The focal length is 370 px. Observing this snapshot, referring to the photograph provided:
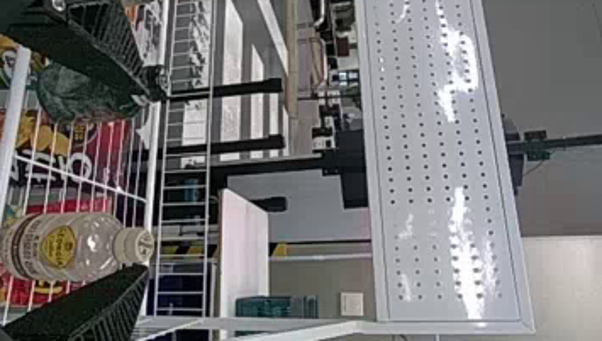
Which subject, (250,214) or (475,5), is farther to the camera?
(250,214)

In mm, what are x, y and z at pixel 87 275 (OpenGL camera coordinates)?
(-181, -89, -302)

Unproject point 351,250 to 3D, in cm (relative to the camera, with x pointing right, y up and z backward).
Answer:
(29.0, -45.8, -211.5)

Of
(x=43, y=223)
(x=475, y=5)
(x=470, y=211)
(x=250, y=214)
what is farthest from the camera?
(x=250, y=214)

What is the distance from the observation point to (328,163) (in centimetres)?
147.7

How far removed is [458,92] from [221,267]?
909mm

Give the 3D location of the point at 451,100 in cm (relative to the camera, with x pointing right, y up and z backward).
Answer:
(21.6, 10.0, -53.6)

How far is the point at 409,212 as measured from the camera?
1.605 feet

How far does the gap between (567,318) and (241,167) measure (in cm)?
176.0

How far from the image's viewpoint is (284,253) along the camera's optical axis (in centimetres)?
214.8

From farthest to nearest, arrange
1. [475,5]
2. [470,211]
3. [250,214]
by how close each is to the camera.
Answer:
[250,214] → [475,5] → [470,211]

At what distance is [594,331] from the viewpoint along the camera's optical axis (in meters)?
1.796

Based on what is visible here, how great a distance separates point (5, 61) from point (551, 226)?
289.0 centimetres

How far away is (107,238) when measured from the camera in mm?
309

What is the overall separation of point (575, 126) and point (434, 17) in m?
2.389

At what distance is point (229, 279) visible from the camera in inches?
48.44

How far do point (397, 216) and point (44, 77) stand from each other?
429mm

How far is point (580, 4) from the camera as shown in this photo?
2.473m

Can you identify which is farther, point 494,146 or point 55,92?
point 494,146

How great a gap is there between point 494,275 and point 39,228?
488 mm

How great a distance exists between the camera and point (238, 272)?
4.323 ft

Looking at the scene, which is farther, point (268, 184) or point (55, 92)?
point (268, 184)

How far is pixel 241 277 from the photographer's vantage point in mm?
1340
